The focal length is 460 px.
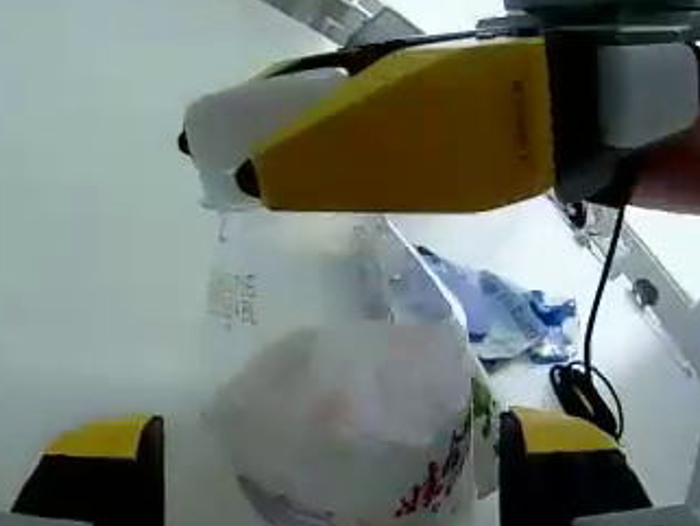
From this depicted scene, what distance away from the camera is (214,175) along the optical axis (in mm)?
77

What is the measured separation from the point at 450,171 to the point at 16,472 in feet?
0.491

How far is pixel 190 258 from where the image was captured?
23.1 cm

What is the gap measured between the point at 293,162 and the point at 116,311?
152 mm

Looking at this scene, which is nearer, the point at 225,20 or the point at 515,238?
the point at 225,20

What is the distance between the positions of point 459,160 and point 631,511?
0.234 ft

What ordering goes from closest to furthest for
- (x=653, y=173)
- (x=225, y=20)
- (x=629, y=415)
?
(x=653, y=173) → (x=629, y=415) → (x=225, y=20)

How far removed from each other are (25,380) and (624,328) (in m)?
1.077

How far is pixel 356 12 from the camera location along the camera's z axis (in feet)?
10.715

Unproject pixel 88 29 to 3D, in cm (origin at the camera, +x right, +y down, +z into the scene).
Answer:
(-23.2, -20.2, 32.0)

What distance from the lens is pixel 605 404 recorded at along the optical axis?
17.74 inches

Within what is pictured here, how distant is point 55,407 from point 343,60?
14.5cm

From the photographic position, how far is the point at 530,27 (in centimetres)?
13.3

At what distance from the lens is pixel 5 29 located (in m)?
0.239

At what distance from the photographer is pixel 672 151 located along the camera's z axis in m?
0.135

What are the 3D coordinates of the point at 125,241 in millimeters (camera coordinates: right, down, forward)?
(-110, -9, 207)

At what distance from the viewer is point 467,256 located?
0.517 m

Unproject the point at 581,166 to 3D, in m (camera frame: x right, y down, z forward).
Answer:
(0.042, -0.016, 0.074)

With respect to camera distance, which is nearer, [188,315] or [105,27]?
[188,315]

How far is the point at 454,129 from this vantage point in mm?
61

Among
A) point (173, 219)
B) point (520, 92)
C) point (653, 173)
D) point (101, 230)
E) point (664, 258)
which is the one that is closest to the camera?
point (520, 92)

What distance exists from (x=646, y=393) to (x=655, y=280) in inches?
74.65

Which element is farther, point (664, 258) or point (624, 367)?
point (664, 258)
